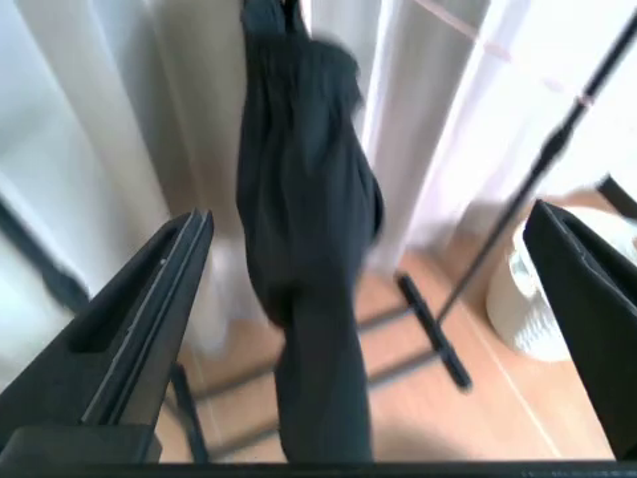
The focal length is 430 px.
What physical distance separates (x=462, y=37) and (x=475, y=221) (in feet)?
2.811

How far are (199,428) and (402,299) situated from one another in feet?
2.324

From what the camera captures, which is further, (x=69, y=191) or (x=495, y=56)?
(x=495, y=56)

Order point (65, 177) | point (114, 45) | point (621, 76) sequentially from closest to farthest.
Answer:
point (114, 45), point (65, 177), point (621, 76)

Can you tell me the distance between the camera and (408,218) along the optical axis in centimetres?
118.9

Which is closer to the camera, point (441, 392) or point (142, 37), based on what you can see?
point (142, 37)

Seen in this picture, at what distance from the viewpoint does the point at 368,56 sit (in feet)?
2.243

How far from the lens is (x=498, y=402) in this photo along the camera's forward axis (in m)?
1.245

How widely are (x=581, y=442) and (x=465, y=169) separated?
32.93 inches

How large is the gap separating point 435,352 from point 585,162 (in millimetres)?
866

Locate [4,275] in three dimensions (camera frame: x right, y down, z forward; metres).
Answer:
(-0.558, 0.065, 0.797)

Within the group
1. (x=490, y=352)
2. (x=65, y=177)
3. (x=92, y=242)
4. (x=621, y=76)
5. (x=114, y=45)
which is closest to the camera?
(x=114, y=45)

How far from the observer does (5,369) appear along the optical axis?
1092 millimetres

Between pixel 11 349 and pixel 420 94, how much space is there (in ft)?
3.282

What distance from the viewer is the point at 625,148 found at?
1.505 metres

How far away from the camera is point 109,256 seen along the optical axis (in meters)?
0.853

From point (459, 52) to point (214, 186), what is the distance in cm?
51.3

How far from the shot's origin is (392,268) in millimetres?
1418

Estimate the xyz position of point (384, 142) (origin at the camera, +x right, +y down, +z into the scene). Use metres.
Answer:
(0.151, -0.221, 0.992)

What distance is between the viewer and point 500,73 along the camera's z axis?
92.6 cm

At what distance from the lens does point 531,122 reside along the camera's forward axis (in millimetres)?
1131

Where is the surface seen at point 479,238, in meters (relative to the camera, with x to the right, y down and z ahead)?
(0.590, -0.005, 1.572)
